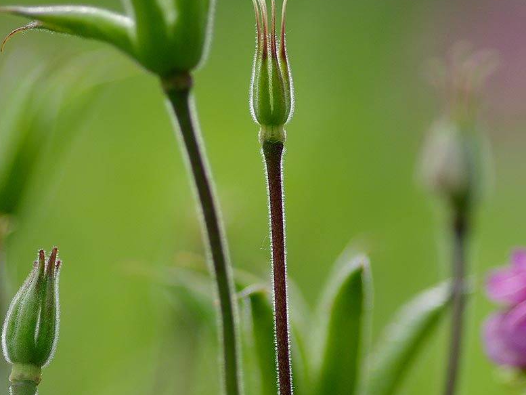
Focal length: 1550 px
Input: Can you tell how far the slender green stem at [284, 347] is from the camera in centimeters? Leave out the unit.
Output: 16.1
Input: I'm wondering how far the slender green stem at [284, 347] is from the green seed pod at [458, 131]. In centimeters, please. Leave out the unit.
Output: 9.0
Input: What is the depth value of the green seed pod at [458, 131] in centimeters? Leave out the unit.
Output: 24.1
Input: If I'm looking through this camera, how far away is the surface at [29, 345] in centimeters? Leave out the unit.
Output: 16.1
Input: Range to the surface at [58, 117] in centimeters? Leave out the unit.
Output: 25.0
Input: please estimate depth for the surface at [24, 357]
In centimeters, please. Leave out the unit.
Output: 16.1
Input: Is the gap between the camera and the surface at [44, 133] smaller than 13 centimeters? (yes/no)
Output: no
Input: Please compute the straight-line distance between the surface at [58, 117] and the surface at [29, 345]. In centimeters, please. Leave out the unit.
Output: 9.4
